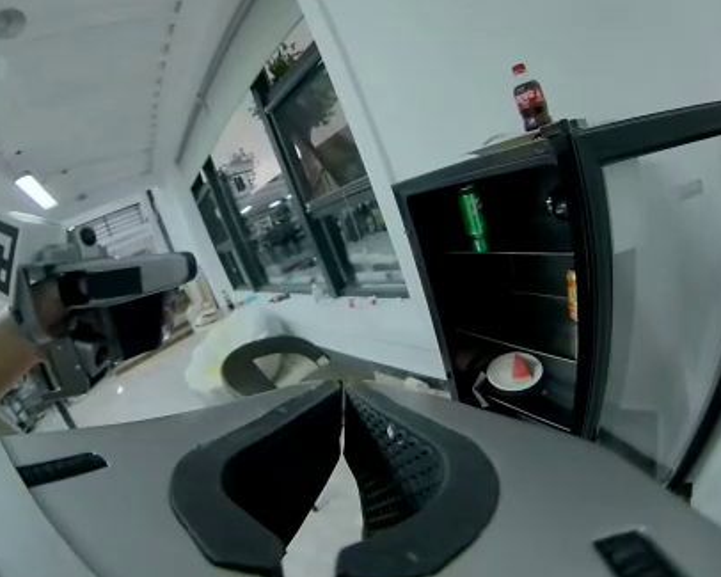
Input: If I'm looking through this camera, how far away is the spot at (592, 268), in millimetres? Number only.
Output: 254
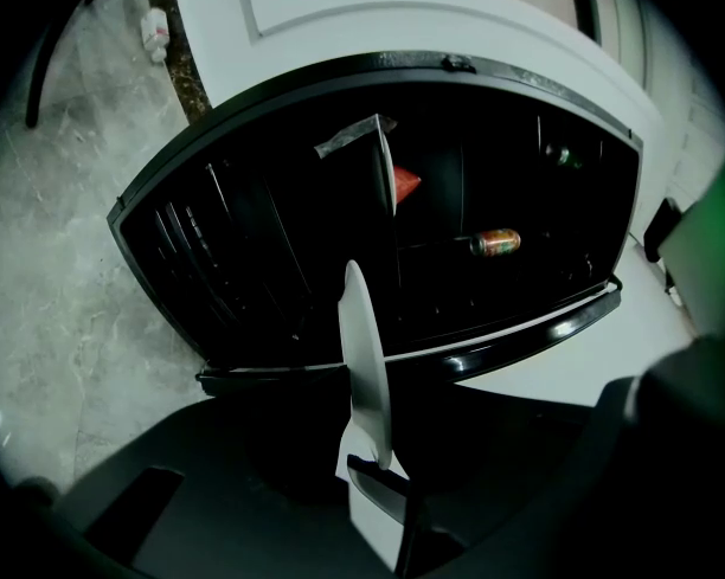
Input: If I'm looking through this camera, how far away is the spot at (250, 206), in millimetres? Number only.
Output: 282
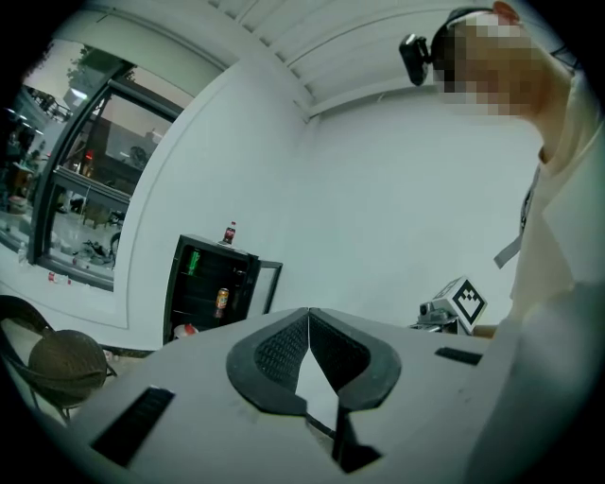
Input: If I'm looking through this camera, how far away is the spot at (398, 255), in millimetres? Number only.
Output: 675
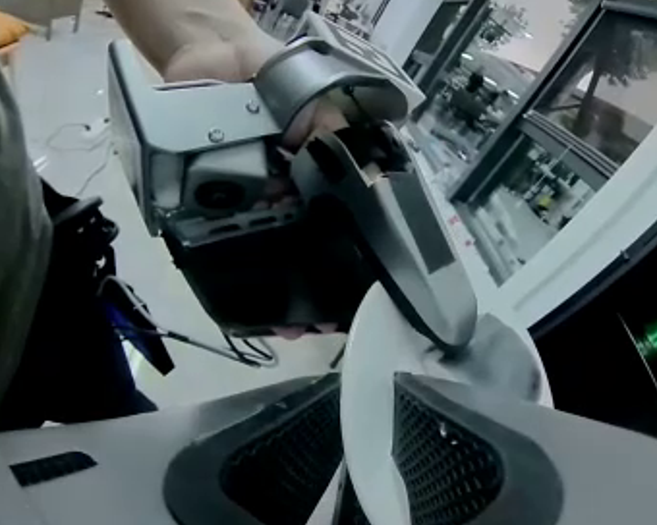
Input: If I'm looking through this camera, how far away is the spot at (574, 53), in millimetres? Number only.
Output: 977
